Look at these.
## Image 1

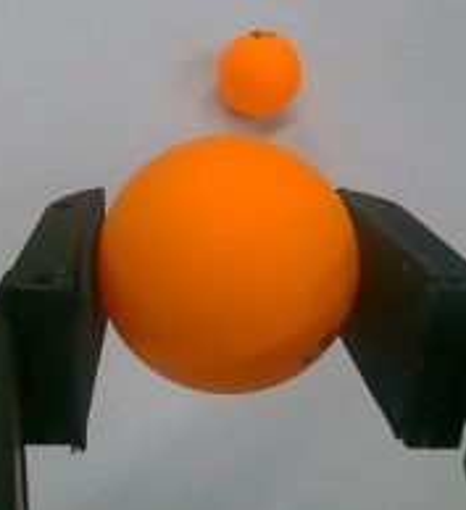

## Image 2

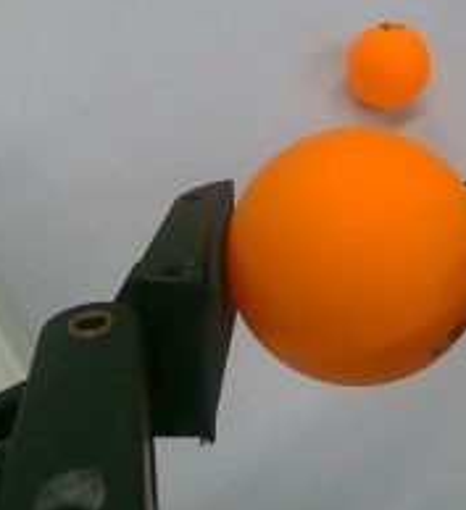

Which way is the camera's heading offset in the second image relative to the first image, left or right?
Left.
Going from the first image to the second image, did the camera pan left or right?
Left.
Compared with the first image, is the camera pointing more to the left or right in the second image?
Left.
